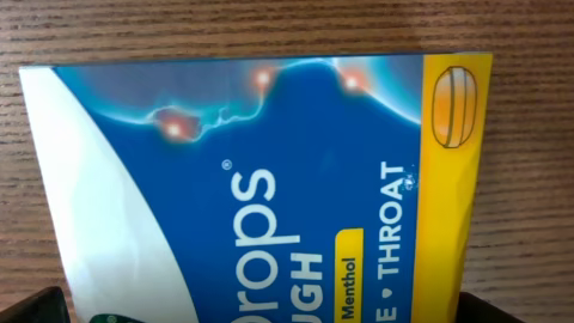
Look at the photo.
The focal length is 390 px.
(1) What depth would a depth sensor at the camera report for the spot at pixel (17, 52)? Measure in mm.
Solution: 86
(2) How far is the spot at pixel (340, 257) from where the picture was taken? Measure in mm.
Solution: 74
(3) need distance the spot at pixel (74, 226) to the spot at pixel (346, 73)
Measure in mm.
Solution: 56
(4) Please compare the spot at pixel (437, 23) and the spot at pixel (74, 226) and say which is nearer to the camera.
Solution: spot at pixel (74, 226)
(5) Depth estimate for the spot at pixel (384, 264), please. Measure in mm.
Solution: 76
